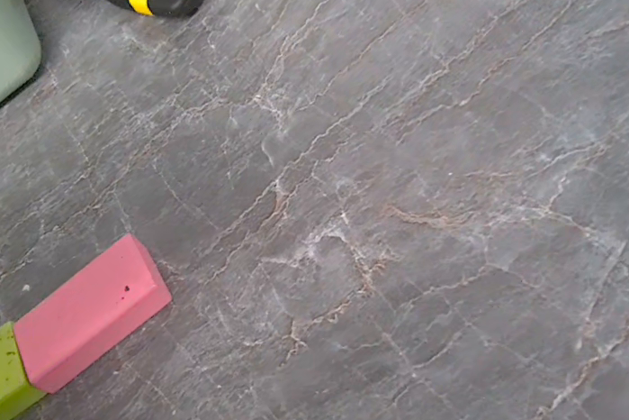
| depth to the pink block | 23 centimetres |
| the pink block width | 3 centimetres |
| the pink block longest dimension | 6 centimetres |
